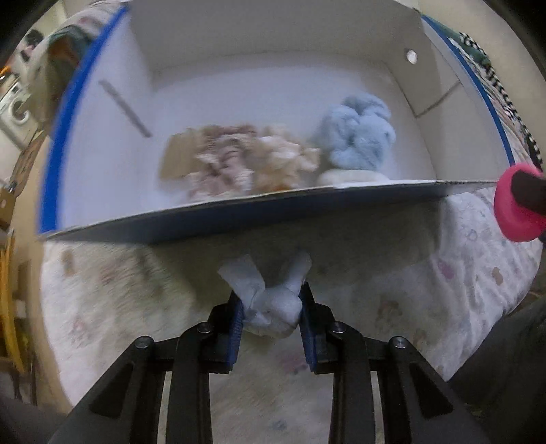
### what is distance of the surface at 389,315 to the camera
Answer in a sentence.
I'd say 14.6 cm.

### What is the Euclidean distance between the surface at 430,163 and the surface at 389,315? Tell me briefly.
19.4 cm or so.

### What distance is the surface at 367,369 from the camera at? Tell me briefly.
About 5.3 cm from the camera.

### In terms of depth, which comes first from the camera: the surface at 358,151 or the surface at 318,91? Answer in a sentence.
The surface at 358,151 sits closer.

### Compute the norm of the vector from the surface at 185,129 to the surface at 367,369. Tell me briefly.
Looks like 22.5 cm.

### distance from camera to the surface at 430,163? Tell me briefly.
Close to 19.8 cm.

